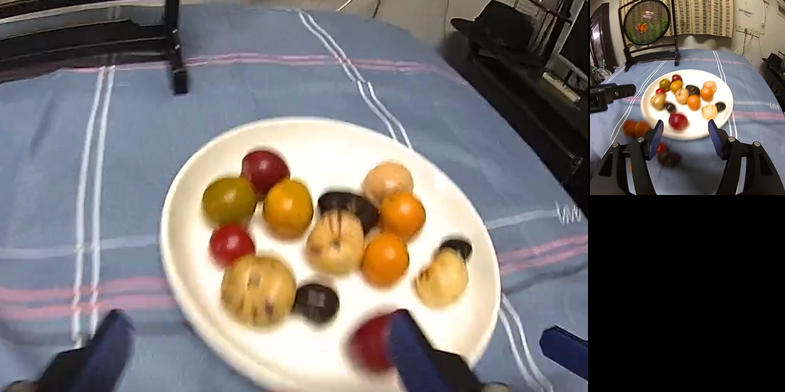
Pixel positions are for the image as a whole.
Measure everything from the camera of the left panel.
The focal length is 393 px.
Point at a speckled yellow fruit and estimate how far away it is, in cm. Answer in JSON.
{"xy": [258, 290], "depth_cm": 22.1}
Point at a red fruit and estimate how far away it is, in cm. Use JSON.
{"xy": [369, 344], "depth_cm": 20.1}
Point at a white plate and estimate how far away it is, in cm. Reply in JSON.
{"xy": [482, 245], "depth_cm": 28.3}
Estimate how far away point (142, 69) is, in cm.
45.3
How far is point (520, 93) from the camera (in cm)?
93.5
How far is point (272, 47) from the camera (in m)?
0.503
